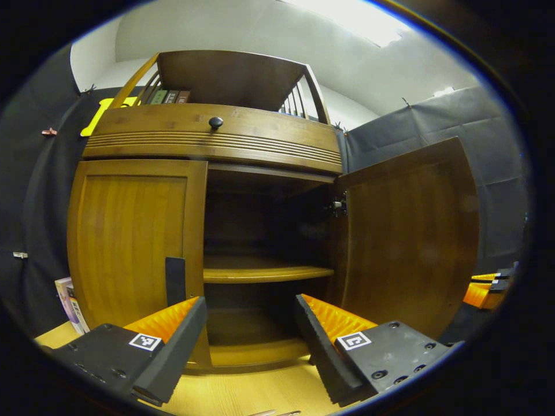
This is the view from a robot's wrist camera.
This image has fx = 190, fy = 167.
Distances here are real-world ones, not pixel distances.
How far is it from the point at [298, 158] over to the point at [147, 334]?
372 millimetres

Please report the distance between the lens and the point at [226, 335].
423 millimetres

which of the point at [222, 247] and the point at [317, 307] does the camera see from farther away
The point at [222, 247]

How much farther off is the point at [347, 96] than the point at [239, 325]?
1341 millimetres

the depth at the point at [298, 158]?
357 millimetres

